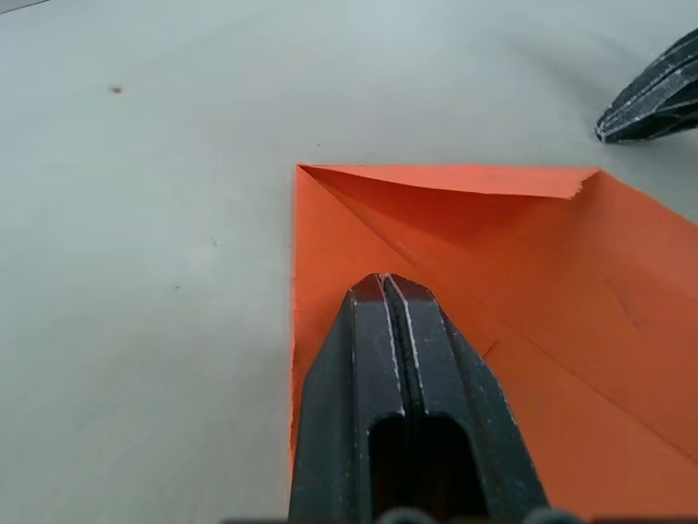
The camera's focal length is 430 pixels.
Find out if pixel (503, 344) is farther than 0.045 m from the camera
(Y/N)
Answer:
Y
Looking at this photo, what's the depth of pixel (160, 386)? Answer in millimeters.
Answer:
92 mm
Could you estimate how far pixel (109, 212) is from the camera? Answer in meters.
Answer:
0.12 m
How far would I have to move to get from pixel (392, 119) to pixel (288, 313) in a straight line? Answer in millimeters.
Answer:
93 mm
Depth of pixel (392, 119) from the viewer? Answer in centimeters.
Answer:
16 cm
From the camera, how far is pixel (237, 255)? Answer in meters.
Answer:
0.11 m
